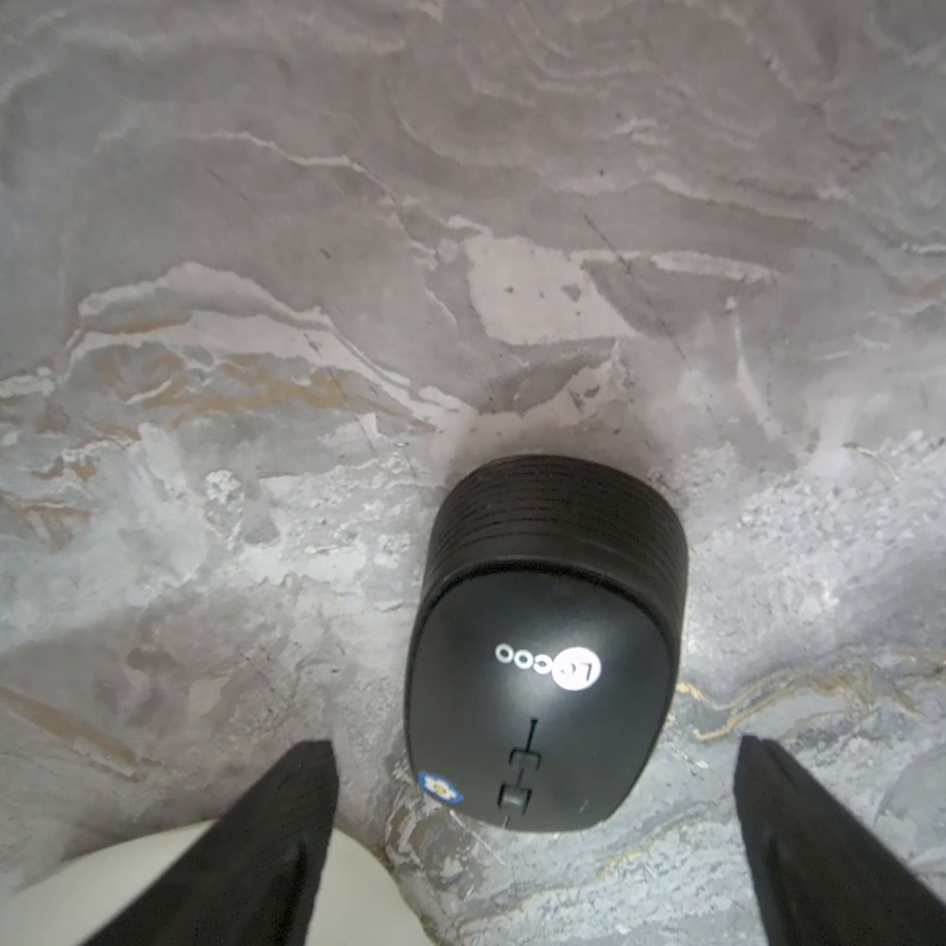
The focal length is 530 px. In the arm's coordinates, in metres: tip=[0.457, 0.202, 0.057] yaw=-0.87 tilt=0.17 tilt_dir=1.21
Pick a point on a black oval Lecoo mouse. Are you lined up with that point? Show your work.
Black oval Lecoo mouse: pixel (542, 657)
Spot straight below the gripper: (549, 713)
Gap right in the image ≈ -0.001 m
Gap up in the image ≈ 0.013 m
Image right, in the arm's axes = (cos(yaw), sin(yaw)) = (cos(-0.87), sin(-0.87)) = (0.645, -0.764)
Image up, in the arm's axes = (-sin(yaw), cos(yaw)) = (0.764, 0.645)
Move = gap right · image right + gap up · image up = -0.001 · (0.645, -0.764) + 0.013 · (0.764, 0.645) = (0.009, 0.009) m
Goal = tip + move = (0.457, 0.202) + (0.009, 0.009) = (0.466, 0.211) m
Distance to move = √(0.009² + 0.009²) = 0.013 m
Lined up (within 0.02 m)? 0.013 < 0.02, so yes
